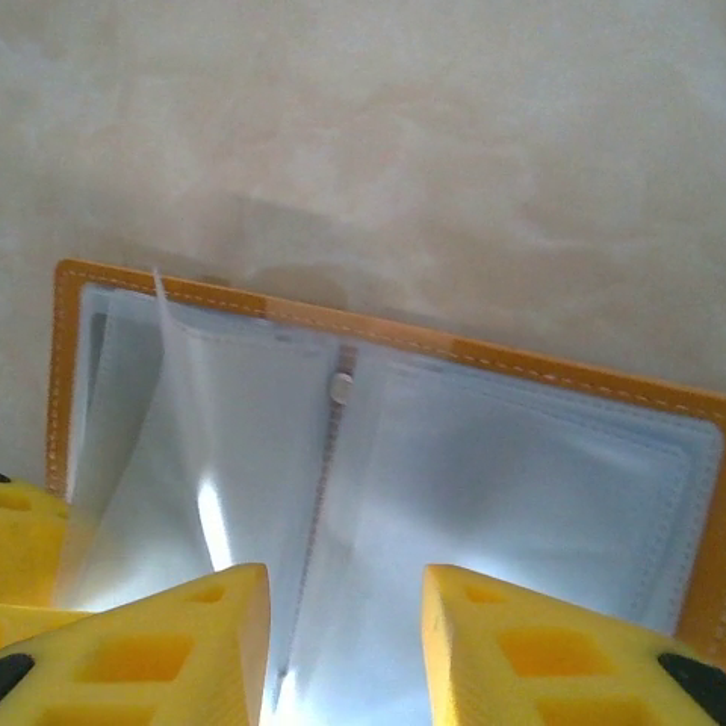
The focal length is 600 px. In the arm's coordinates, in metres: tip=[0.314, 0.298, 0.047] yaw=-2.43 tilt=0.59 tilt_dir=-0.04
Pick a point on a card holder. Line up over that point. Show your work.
Card holder: pixel (351, 446)
Spot straight below the gripper: (403, 542)
Error right in the picture ≈ -0.011 m
Error up in the picture ≈ 0.018 m
Picture right, in the arm's axes = (cos(yaw), sin(yaw)) = (cos(-2.43), sin(-2.43)) = (-0.757, -0.653)
Picture up, in the arm's axes = (-sin(yaw), cos(yaw)) = (0.653, -0.757)
Move = error right × picture right + error up × picture up = -0.011 × (-0.757, -0.653) + 0.018 × (0.653, -0.757) = (0.020, -0.006) m
Target = tip + move = (0.314, 0.298) + (0.020, -0.006) = (0.334, 0.292) m
Length of the move = √(0.020² + (-0.006)²) = 0.021 m
Already lined up (within 0.02 m)? 0.021 ≥ 0.02, so no
